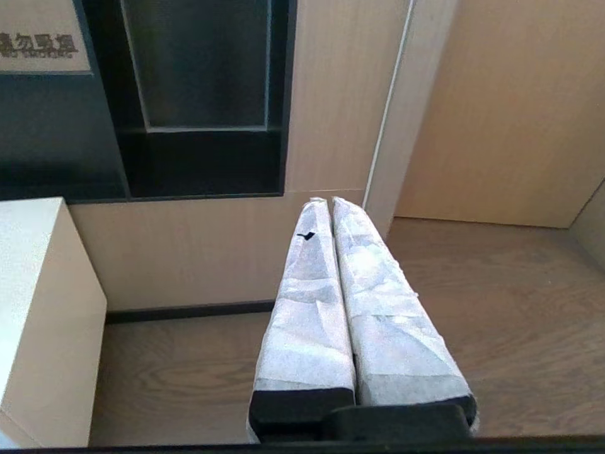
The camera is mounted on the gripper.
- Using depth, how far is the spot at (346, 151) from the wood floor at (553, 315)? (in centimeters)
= 80.7
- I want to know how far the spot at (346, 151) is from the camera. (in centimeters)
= 74.4
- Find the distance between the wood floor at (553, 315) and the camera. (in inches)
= 44.2
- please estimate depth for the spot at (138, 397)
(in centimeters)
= 86.1
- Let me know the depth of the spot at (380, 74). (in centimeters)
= 64.9
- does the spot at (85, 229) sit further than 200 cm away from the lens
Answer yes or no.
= no
